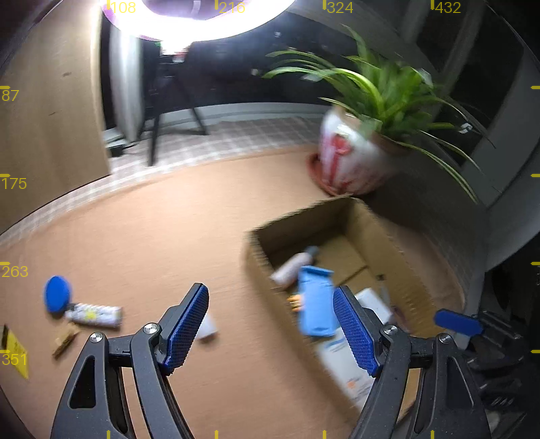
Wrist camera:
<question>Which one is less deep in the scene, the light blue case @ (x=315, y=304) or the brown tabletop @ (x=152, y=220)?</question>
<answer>The light blue case.</answer>
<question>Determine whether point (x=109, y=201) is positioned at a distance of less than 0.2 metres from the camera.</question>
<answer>No.</answer>
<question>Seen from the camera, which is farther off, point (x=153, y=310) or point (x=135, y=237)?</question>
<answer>Point (x=135, y=237).</answer>
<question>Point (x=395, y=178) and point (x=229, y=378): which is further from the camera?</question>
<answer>Point (x=395, y=178).</answer>
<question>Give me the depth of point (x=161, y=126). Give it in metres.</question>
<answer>0.387 metres.</answer>
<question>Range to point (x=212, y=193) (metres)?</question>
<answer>0.303 metres.</answer>
